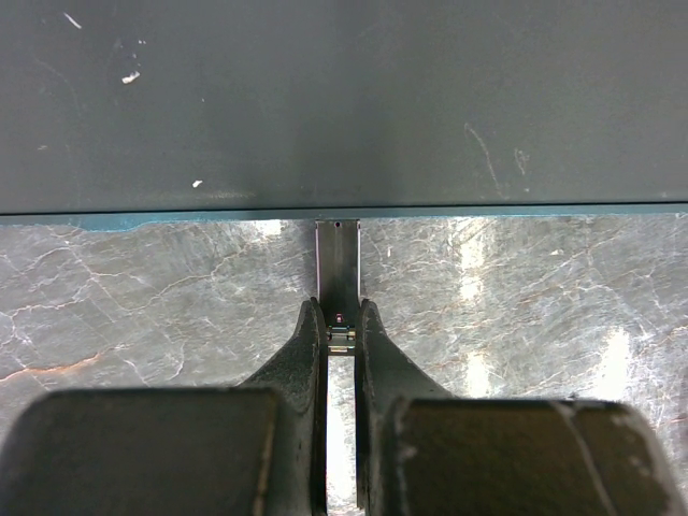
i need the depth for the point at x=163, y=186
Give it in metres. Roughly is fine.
The camera is 0.10 m from the point at x=163, y=186.
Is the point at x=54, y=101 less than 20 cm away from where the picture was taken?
Yes
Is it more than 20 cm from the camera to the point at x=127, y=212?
No
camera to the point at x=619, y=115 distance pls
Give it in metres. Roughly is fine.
Somewhere near 0.09 m.
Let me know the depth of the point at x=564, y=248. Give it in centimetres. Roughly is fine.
Its depth is about 15 cm.
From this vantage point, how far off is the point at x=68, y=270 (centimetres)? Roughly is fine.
Looks like 15 cm.
